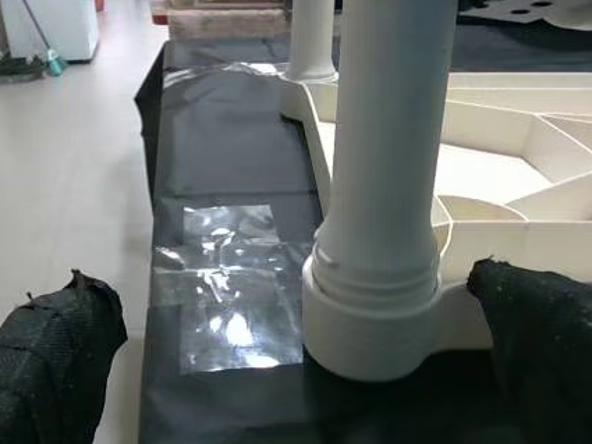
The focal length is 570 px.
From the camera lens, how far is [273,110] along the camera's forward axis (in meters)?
0.55

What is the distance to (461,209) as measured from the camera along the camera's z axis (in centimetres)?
27.7

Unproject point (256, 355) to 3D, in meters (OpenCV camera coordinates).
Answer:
(-0.018, 0.059, 0.244)

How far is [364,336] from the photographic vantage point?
0.729 feet

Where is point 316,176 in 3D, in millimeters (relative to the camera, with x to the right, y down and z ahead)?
(13, -33, 404)

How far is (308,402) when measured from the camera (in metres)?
0.22

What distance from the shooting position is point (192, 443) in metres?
0.20

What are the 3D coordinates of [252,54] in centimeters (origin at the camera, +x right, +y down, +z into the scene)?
(-6.1, -22.6, 76.8)

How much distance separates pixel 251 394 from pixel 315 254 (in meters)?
0.06

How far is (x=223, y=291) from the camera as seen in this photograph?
286mm

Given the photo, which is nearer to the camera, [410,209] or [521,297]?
[521,297]

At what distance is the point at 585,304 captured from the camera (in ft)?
0.26

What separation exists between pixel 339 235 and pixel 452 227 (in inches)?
2.44

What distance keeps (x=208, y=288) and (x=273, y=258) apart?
0.150 ft

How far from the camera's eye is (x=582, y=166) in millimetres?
358

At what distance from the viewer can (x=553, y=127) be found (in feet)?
1.30

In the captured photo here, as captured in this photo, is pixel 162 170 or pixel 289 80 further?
pixel 289 80

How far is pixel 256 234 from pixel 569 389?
0.27 m

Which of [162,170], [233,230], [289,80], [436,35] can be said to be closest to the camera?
[436,35]

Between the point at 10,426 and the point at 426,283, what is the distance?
183 millimetres

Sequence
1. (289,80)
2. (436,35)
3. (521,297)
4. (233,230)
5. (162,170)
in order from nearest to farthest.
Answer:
(521,297) < (436,35) < (233,230) < (162,170) < (289,80)
